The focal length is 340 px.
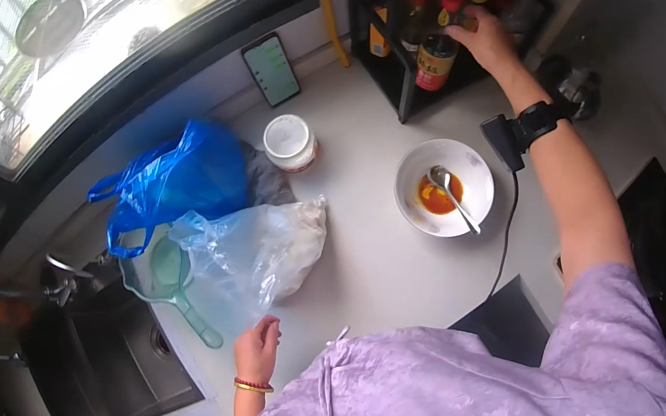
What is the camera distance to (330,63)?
684 millimetres

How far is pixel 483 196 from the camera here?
578 mm

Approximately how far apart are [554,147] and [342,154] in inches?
16.53

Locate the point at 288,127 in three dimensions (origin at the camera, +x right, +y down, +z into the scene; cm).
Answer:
(-8.3, -14.4, 59.8)

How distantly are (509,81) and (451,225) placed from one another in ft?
0.95

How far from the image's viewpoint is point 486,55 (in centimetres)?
34.5

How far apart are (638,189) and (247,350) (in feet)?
2.71

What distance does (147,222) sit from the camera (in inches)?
15.93

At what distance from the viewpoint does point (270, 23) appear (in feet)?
1.73

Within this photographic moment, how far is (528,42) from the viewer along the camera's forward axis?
58.0 cm

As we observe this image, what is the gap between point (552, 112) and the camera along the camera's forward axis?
30.2 cm

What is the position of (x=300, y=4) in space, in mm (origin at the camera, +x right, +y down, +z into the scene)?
(-71, -350, 508)

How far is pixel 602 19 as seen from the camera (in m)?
0.51

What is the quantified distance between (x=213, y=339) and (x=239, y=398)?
134 mm

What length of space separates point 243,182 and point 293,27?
0.30 metres

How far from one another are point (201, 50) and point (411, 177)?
0.44m

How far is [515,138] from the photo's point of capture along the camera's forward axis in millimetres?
337

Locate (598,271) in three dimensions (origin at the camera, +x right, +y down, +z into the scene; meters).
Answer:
(0.214, 0.062, 0.212)
